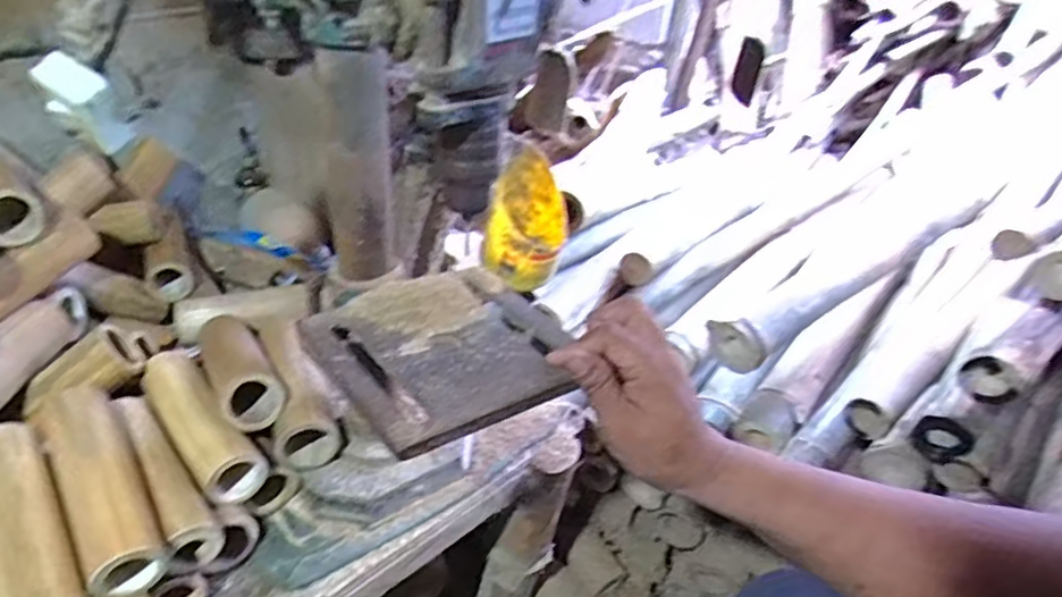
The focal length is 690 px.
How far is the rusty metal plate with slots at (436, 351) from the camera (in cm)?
48.4
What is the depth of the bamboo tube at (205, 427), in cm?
62.9
